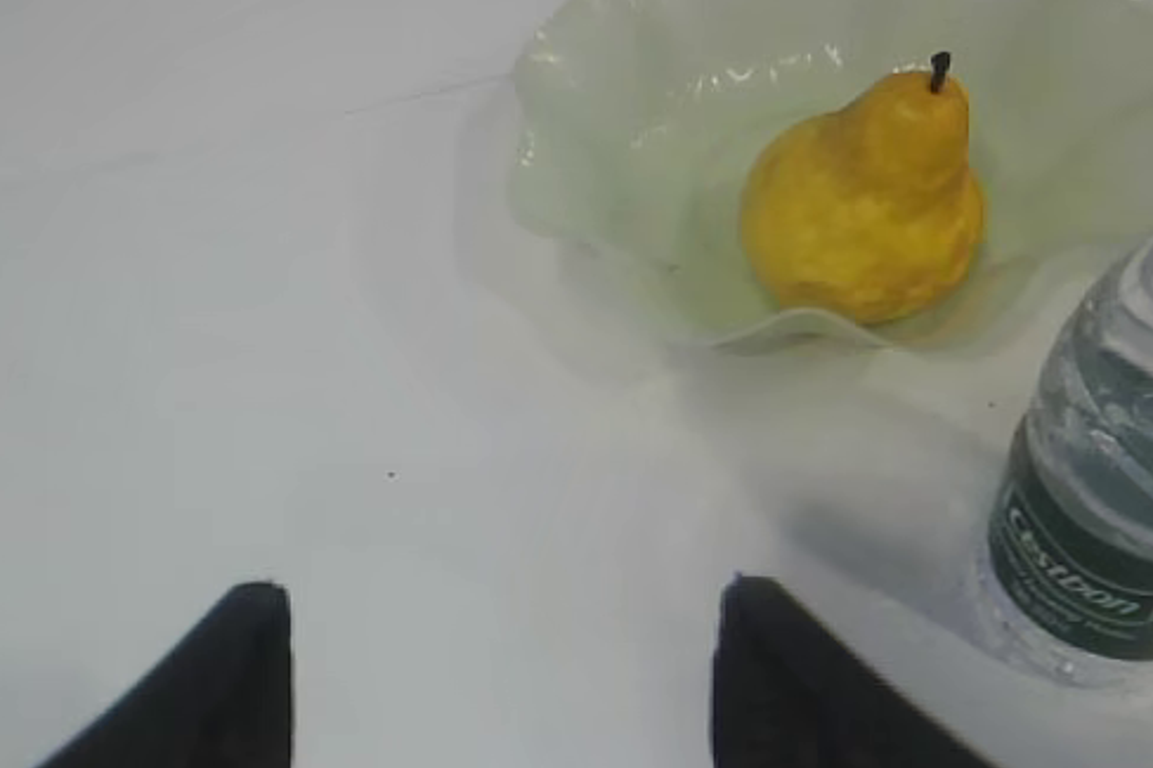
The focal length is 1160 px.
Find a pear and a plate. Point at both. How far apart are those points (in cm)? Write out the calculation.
Pear: pixel (868, 209), depth ≈ 34.6 cm
Plate: pixel (667, 41), depth ≈ 45.7 cm
Offset across the image ≈ 9.0 cm
Depth offset = 45.7 − 34.6 = 11.1 cm
Total distance = √(offset across the image² + depth offset²) = √(9.0² + 11.1²) = 14.3 cm
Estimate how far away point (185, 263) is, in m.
0.467
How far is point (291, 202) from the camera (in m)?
0.477
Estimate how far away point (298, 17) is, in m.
0.552
